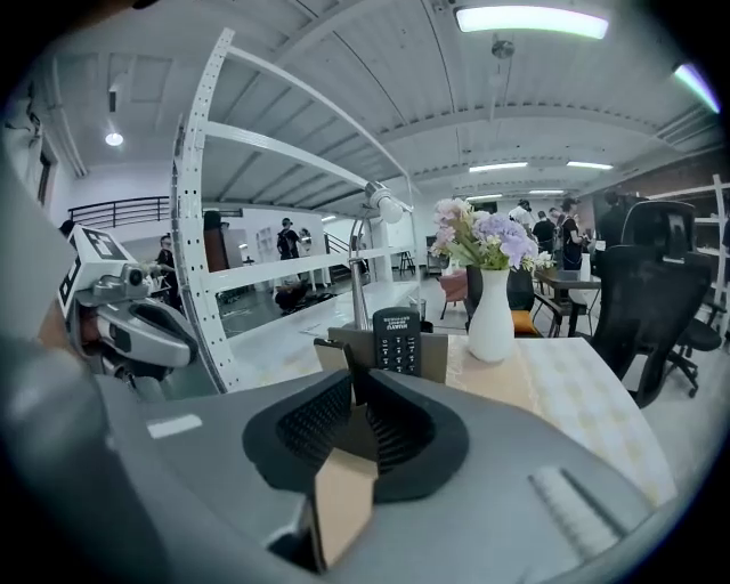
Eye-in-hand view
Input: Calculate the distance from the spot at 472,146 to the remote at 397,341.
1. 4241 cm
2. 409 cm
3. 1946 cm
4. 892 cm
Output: 2
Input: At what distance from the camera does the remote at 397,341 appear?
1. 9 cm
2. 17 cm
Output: 2
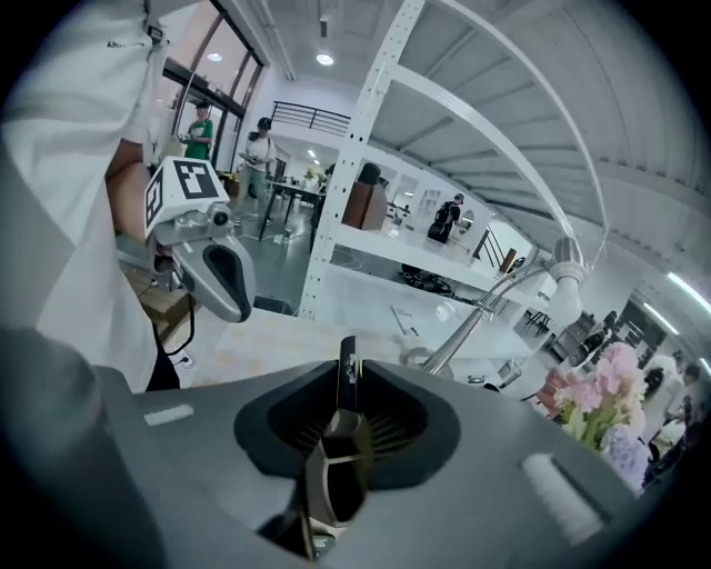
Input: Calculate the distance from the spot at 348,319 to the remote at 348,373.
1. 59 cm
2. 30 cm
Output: 1
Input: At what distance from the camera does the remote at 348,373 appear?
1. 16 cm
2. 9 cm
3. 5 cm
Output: 2
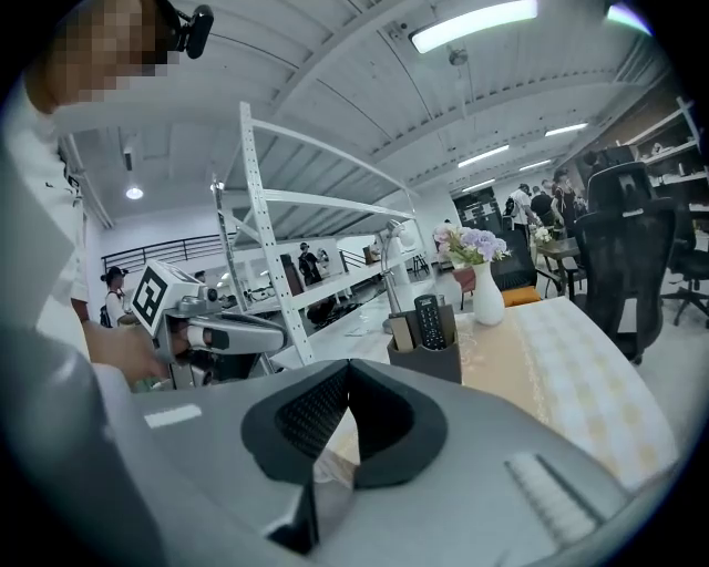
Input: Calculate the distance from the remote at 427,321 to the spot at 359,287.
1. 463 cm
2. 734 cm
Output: 1
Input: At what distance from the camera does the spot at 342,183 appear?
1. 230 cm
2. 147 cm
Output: 2
